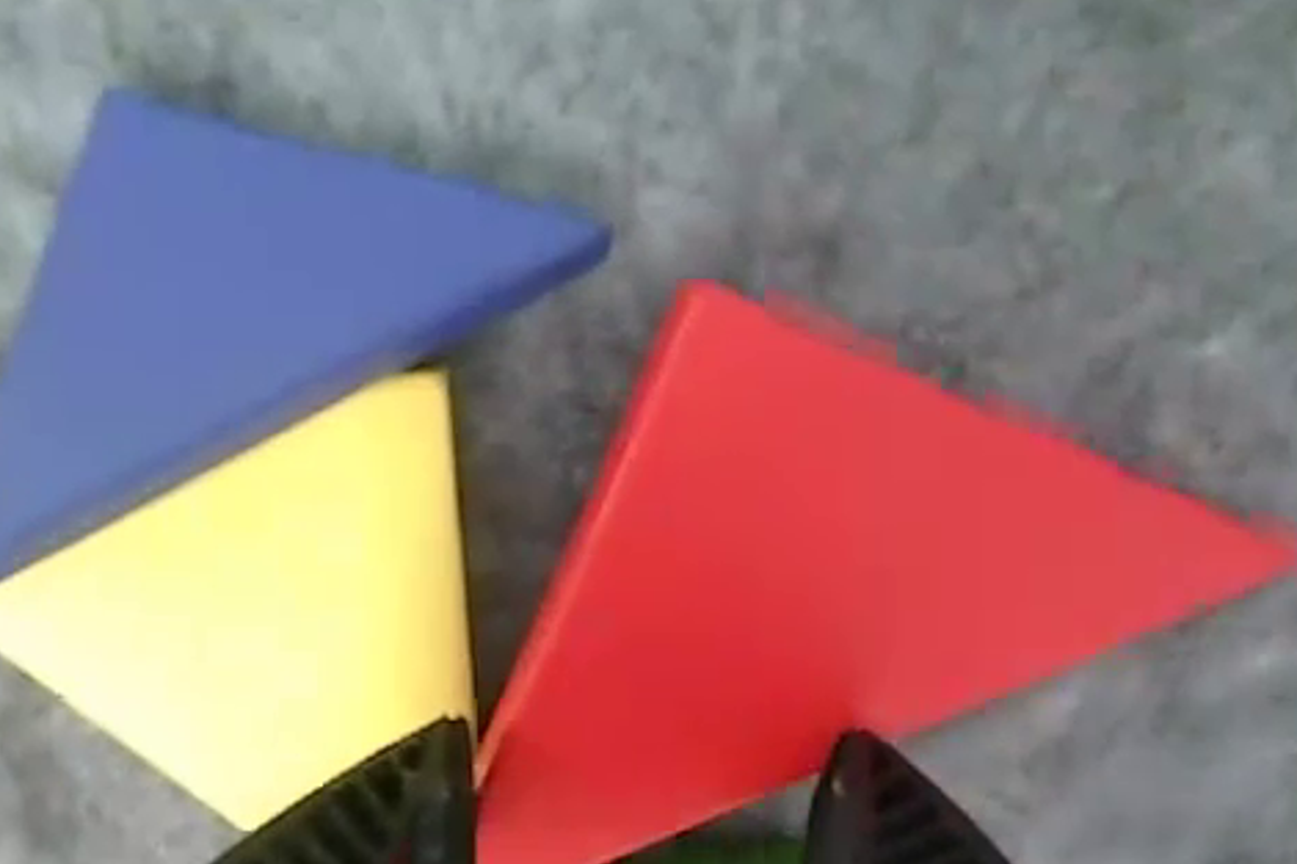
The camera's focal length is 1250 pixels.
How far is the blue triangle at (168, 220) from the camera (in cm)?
10.6
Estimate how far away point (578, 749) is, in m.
0.12
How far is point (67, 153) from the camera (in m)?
0.12
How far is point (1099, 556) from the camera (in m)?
0.12
